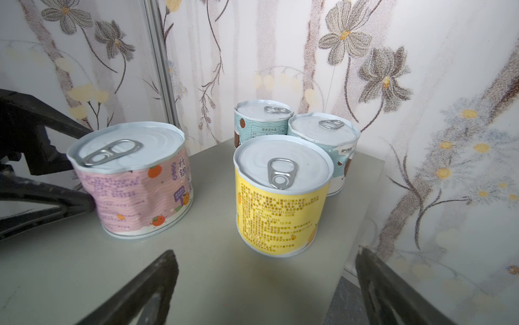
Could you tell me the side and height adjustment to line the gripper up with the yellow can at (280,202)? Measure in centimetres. right by 1.0 cm / up by 1.2 cm
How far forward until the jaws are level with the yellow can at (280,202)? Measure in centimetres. around 2.8 cm
